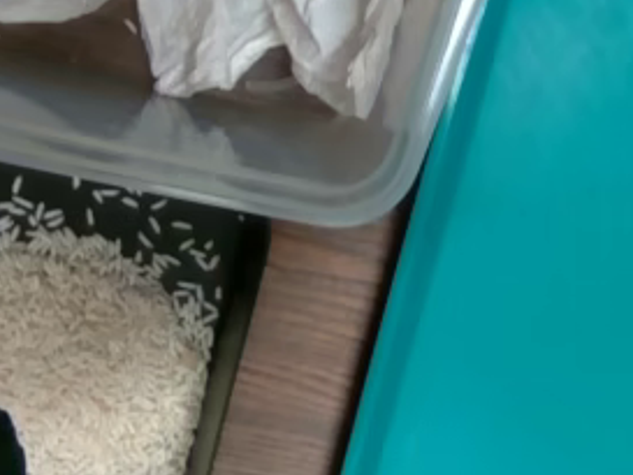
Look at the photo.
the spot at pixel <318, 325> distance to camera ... 29.4cm
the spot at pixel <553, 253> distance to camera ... 28.6cm
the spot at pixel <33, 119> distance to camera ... 18.8cm
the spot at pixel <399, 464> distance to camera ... 31.0cm
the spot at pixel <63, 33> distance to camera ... 26.2cm
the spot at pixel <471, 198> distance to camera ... 28.0cm
